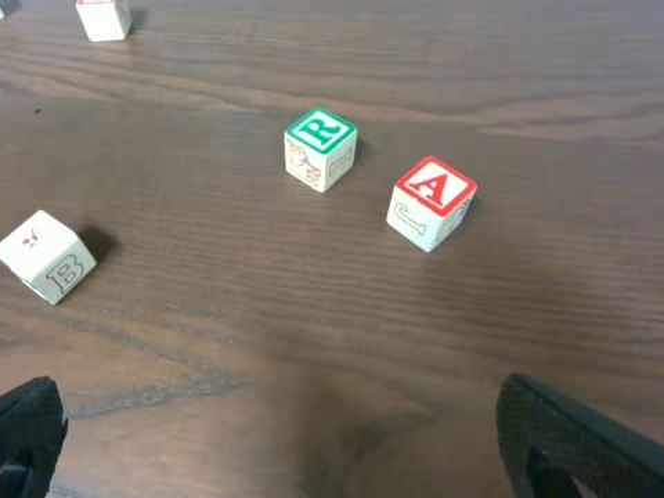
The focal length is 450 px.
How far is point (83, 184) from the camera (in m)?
0.274
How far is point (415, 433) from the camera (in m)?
0.186
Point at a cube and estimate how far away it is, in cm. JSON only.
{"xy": [44, 253], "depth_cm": 21.2}
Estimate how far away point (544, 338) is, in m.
0.205
